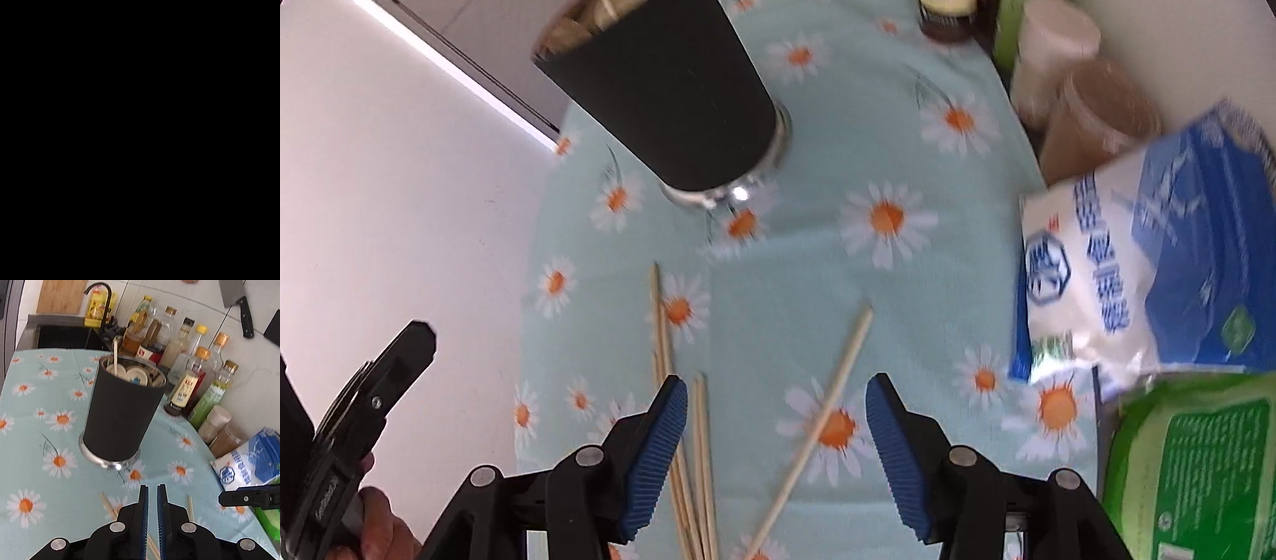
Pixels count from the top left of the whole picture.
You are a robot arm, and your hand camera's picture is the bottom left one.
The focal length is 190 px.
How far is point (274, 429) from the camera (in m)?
0.37
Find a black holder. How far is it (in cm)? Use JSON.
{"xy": [122, 413], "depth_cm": 25.1}
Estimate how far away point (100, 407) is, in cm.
25.4
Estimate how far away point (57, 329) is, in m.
0.80
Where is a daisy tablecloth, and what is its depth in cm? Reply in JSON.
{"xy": [30, 453], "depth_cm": 27.5}
